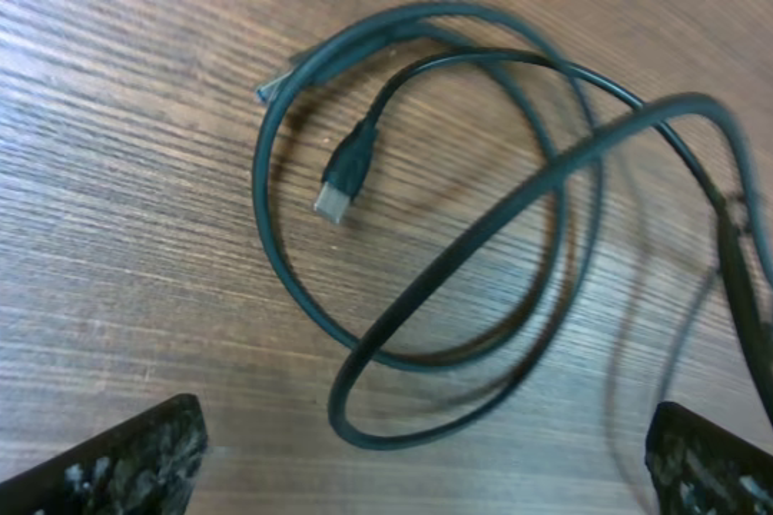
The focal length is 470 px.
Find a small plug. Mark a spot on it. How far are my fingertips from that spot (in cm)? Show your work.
Where the fingertips would meet: at (427, 423), depth ≈ 9.5 cm
Small plug: at (349, 162), depth ≈ 12.6 cm
Ahead = object depth − fingertip depth = 12.6 − 9.5 = 3.1 cm
Right of the fingertips ≈ -2.1 cm
Down from the fingertips ≈ -6.0 cm
Distance = √(ahead² + right² + down²) = √(3.1² + (-2.1)² + (-6.0)²) = 7.1 cm
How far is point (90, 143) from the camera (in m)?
0.114
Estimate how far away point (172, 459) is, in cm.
8.3
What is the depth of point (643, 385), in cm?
20.7
